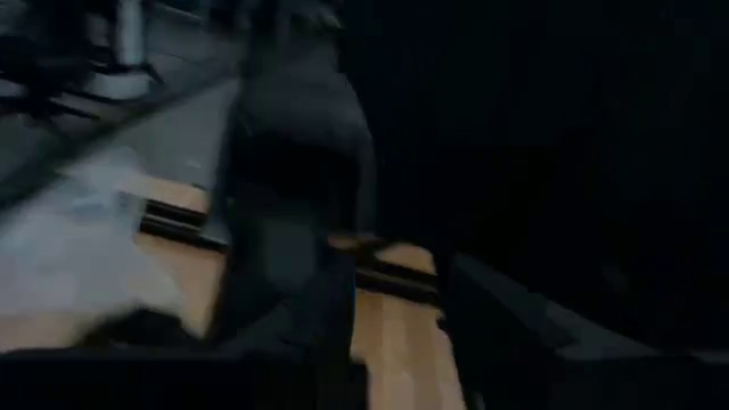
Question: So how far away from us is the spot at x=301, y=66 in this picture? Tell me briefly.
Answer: Maybe 0.23 meters.

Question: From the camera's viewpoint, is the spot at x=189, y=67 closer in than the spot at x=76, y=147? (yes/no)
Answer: no

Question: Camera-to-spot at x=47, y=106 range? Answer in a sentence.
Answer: That's 2.20 meters.

